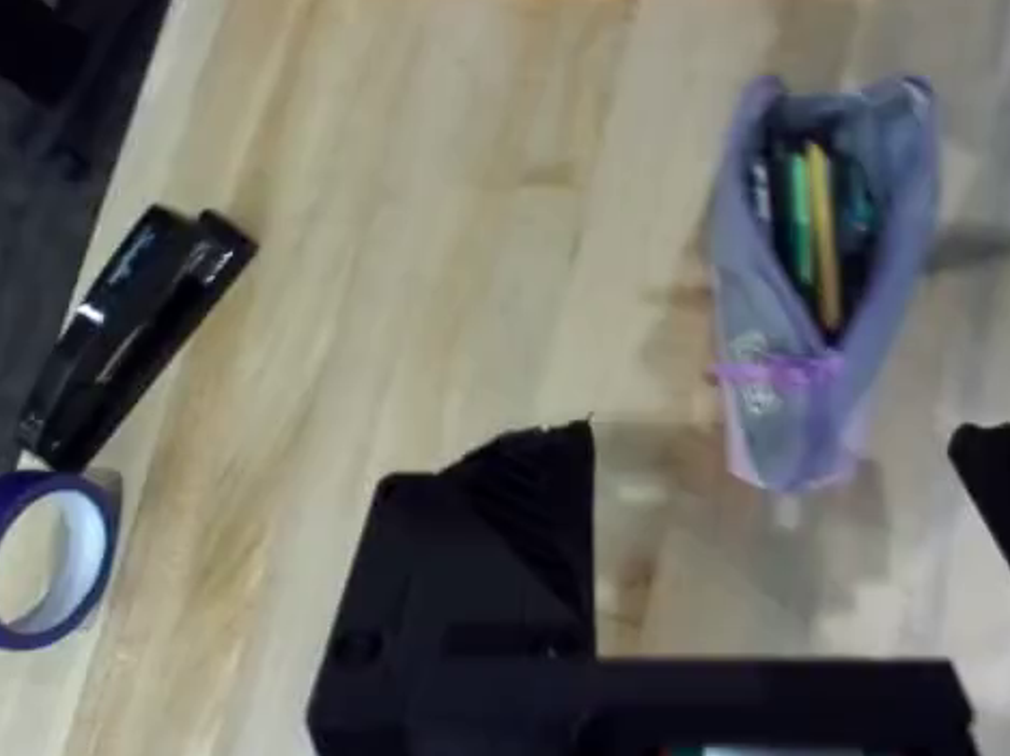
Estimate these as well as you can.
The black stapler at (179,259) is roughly 6.0cm across.
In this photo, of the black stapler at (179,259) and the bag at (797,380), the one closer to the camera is the bag.
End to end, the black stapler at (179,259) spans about 17.5cm.
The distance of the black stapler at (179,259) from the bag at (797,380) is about 35.8cm.
